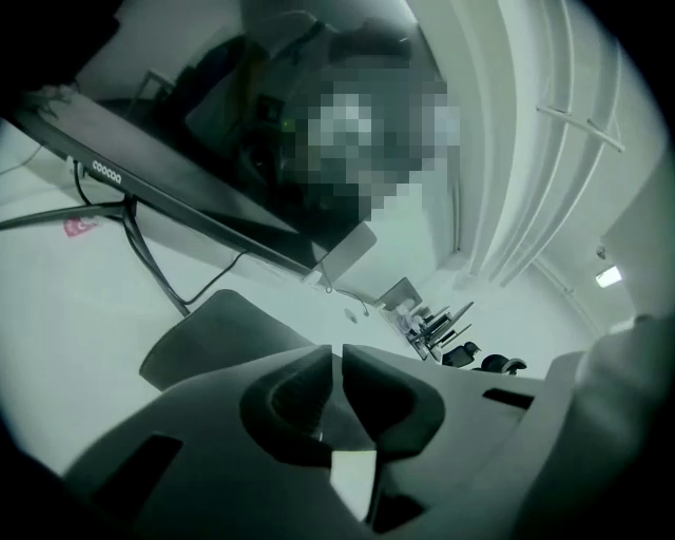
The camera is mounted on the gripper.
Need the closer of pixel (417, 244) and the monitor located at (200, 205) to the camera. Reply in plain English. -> the monitor located at (200, 205)
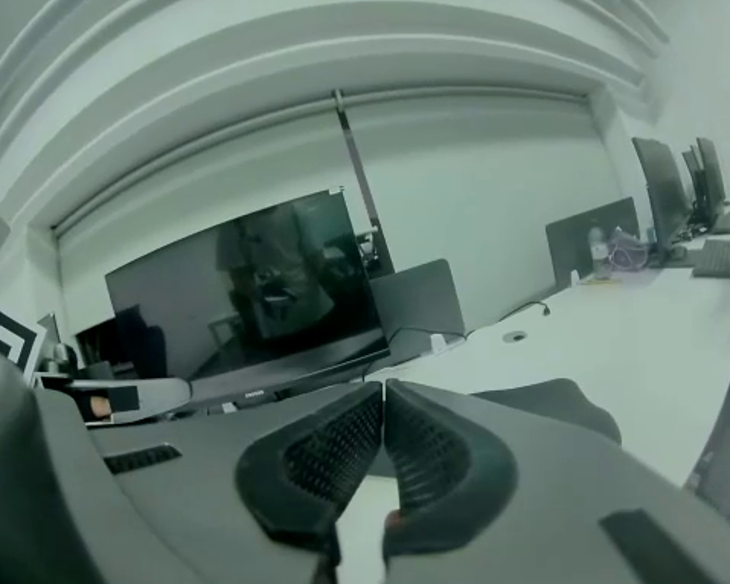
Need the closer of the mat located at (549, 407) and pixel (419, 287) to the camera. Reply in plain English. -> the mat located at (549, 407)
